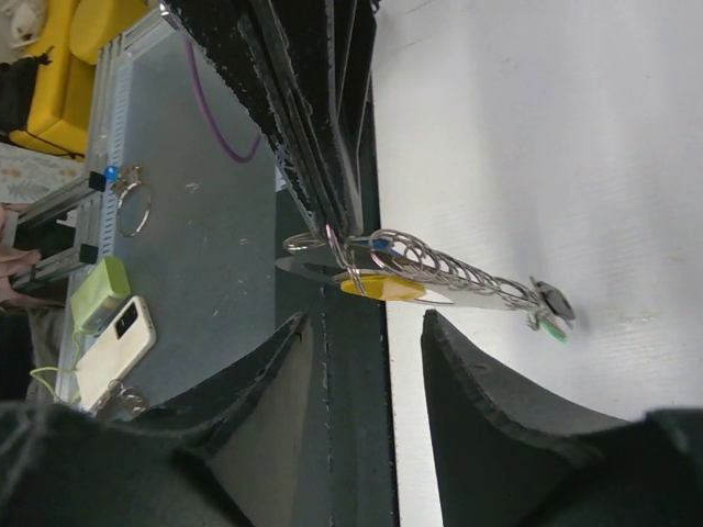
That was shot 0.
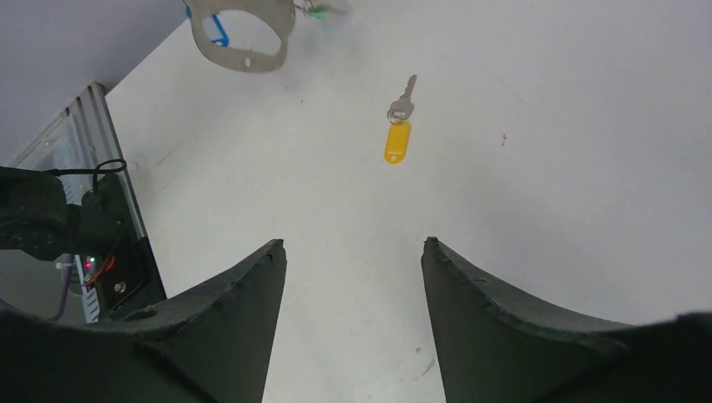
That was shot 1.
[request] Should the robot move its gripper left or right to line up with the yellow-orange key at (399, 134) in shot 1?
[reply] right
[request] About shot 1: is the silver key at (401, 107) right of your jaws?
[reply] yes
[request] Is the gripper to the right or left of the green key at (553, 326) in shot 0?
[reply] left
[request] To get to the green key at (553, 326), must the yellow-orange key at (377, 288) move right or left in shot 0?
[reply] right
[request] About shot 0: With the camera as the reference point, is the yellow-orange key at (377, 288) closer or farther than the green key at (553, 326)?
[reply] closer
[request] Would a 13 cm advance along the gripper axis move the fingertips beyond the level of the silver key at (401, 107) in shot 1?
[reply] no
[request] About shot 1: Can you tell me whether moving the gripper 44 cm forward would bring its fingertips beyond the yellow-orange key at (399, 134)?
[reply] yes
